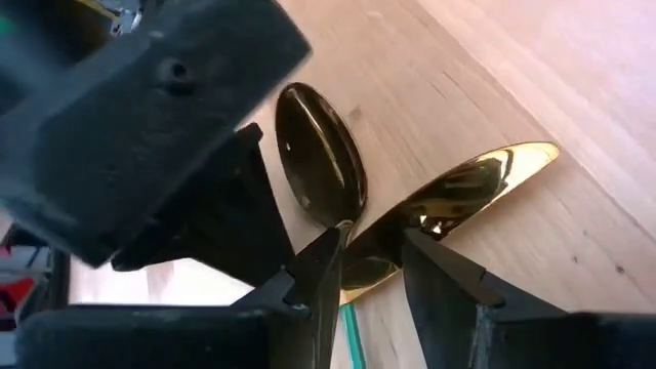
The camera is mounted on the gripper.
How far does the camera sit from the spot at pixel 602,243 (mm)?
86
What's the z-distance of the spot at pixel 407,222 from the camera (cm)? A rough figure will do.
11
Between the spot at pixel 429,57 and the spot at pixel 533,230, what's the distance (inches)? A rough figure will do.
3
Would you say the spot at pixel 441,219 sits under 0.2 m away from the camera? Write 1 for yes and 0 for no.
1
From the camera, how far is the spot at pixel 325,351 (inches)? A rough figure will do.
3
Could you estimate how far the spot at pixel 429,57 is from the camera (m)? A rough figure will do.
0.13
